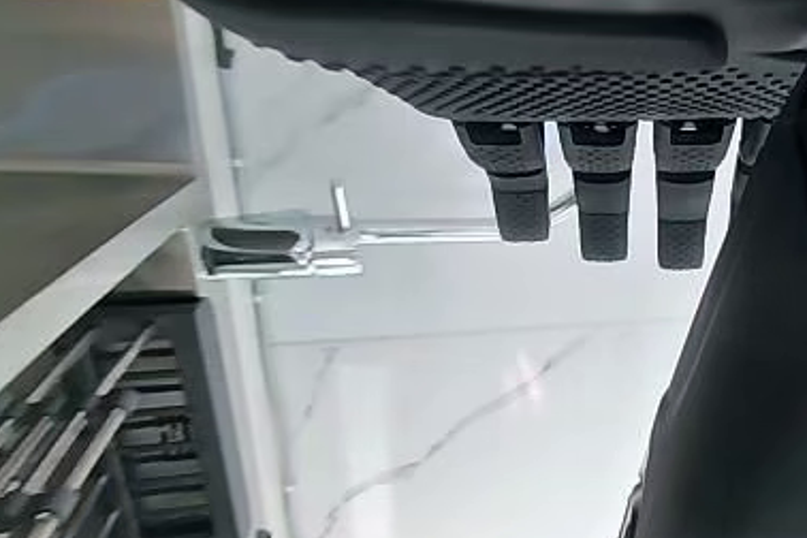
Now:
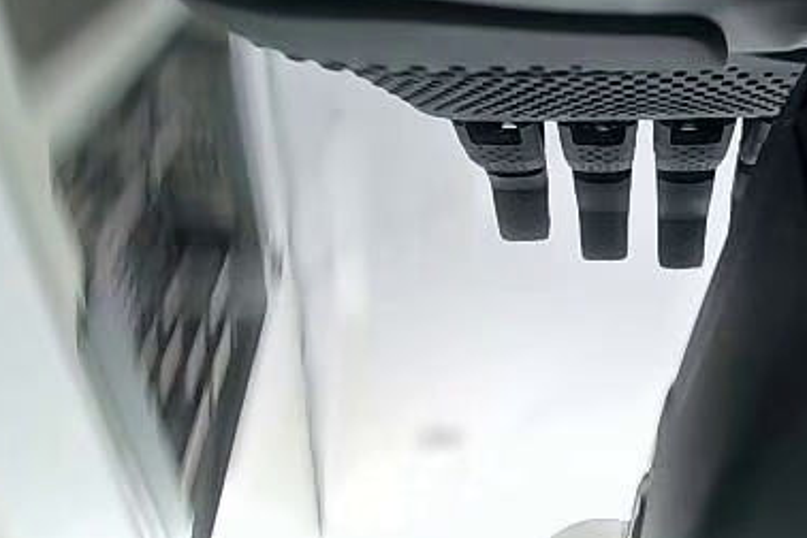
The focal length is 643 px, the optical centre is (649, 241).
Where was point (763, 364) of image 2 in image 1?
on the gripper
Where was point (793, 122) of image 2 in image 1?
on the gripper
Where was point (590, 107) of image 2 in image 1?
on the gripper
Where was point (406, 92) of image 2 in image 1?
on the gripper
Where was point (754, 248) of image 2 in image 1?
on the gripper
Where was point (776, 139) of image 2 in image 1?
on the gripper
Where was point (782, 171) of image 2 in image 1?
on the gripper
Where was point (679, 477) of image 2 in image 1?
on the gripper
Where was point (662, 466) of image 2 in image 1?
on the gripper
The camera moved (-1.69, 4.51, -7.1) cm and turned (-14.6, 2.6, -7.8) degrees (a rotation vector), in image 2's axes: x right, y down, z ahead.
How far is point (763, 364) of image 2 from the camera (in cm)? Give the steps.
Same point in image 1: it moves with the camera, so can't triangulate
Estimated depth ≈ 5.8 cm
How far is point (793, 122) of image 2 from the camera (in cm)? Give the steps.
Same point in image 1: it moves with the camera, so can't triangulate
Estimated depth ≈ 6.0 cm
